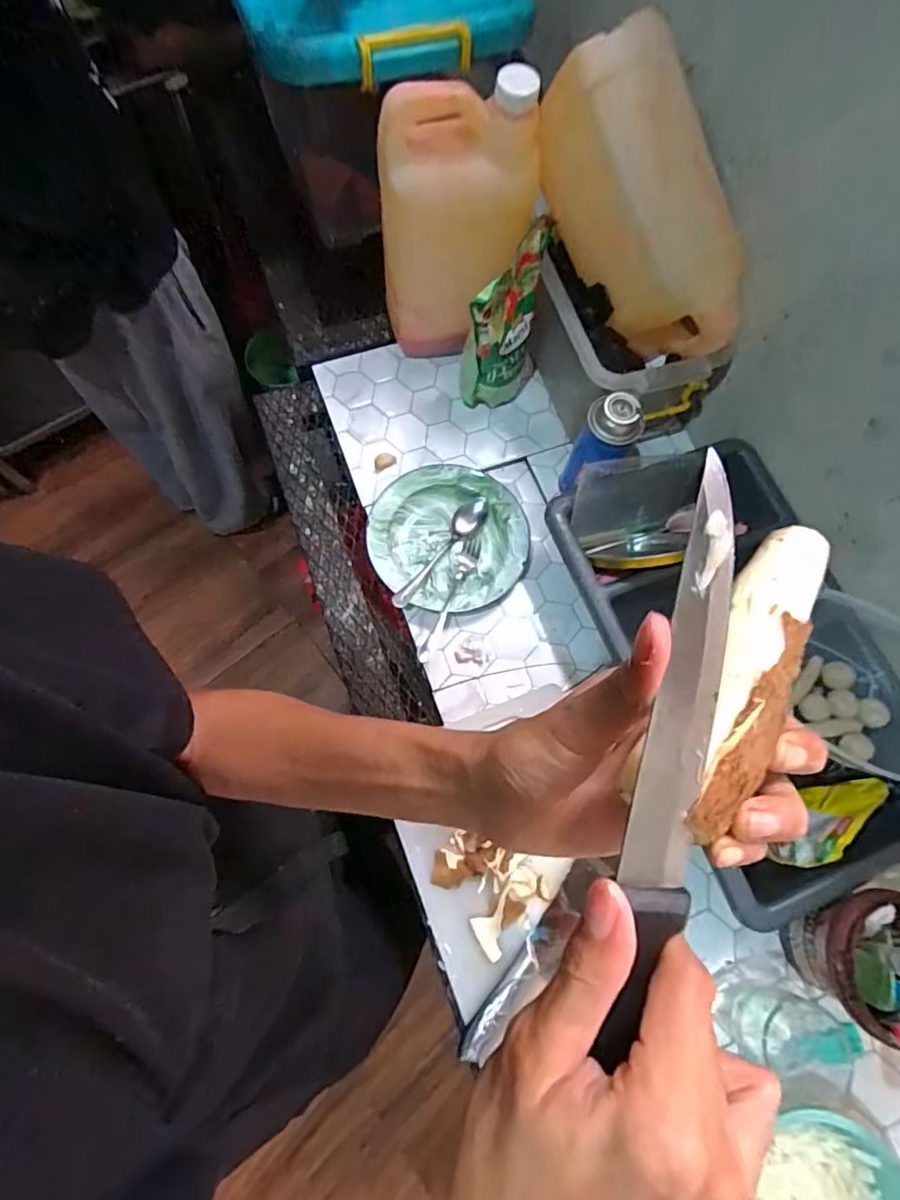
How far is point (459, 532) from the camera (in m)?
0.725
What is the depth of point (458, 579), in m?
0.724
